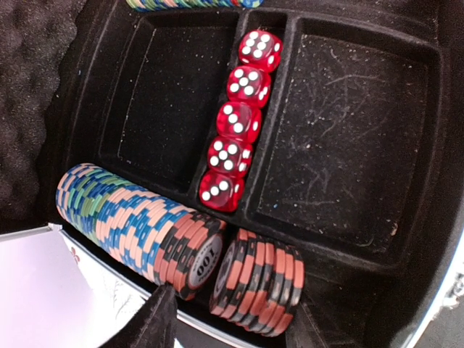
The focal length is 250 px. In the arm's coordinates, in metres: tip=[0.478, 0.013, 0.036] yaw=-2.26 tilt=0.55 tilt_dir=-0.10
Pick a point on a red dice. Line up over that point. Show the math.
Red dice: pixel (259, 51)
Where the gripper would land: (230, 295)
Offset right in the image ≈ 0.010 m
Offset up in the image ≈ 0.106 m
Image right, in the arm's axes = (cos(yaw), sin(yaw)) = (cos(-2.26), sin(-2.26)) = (-0.636, -0.772)
Image up, in the arm's axes = (-sin(yaw), cos(yaw)) = (0.772, -0.636)
Move = offset right × image right + offset up × image up = 0.010 × (-0.636, -0.772) + 0.106 × (0.772, -0.636) = (0.075, -0.075) m
Goal = tip + move = (0.478, 0.013) + (0.075, -0.075) = (0.553, -0.062) m
Distance to move = √(0.075² + (-0.075)²) = 0.106 m
Lined up already (within 0.02 m)? 0.106 ≥ 0.02, so no
